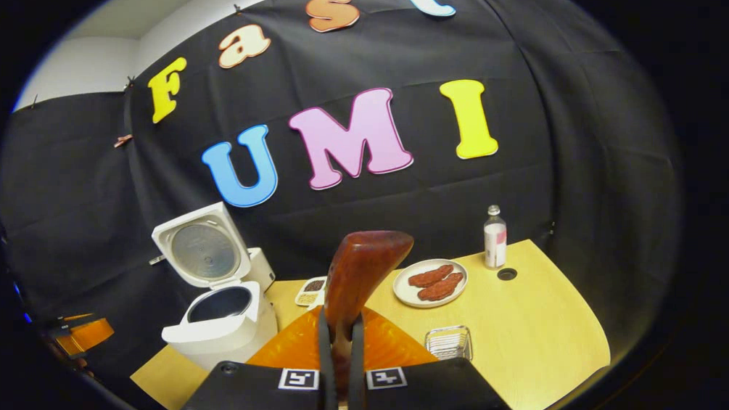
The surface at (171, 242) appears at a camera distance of 18 in.
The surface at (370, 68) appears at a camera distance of 26 in.
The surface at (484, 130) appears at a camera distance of 27 in.
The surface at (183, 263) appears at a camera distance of 19 in.
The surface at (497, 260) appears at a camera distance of 21 in.
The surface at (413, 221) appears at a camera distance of 31 in.
